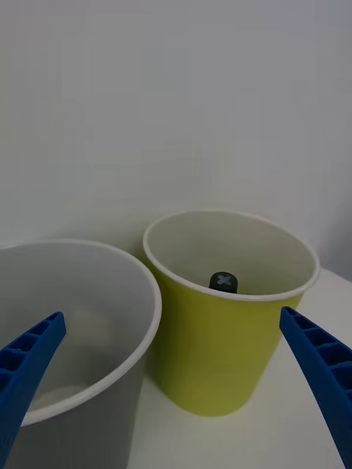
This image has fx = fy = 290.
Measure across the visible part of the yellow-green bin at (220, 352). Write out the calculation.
Physical size ~ 28.6 cm
Opposite edges: (158, 385), (252, 216)
Size in pixels = sqrt((252 - 158)**2 + (385 - 216)**2) = 193 px
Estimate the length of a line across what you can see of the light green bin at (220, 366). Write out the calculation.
Physical size ~ 28.7 cm
Opposite edges: (158, 385), (252, 216)
Size in pixels = sqrt((252 - 158)**2 + (385 - 216)**2) = 193 px
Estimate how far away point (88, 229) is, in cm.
35.1
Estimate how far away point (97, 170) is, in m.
0.326
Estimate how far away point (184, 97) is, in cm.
35.2
